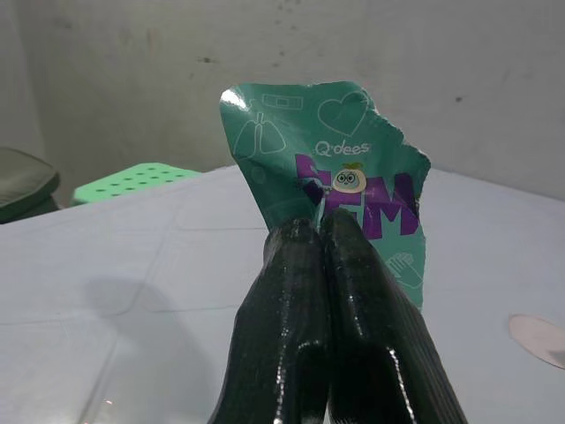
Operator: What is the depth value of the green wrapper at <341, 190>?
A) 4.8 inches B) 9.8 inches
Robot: A)
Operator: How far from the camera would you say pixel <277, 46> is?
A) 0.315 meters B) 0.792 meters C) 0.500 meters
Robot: B)
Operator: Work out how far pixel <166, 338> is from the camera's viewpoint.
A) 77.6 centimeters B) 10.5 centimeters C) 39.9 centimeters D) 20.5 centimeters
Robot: D)
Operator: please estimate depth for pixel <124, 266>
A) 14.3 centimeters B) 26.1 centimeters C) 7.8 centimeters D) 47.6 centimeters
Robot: B)
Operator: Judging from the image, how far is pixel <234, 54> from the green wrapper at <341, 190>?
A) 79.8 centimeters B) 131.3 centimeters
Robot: A)
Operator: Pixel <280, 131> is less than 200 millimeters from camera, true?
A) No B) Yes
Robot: B)
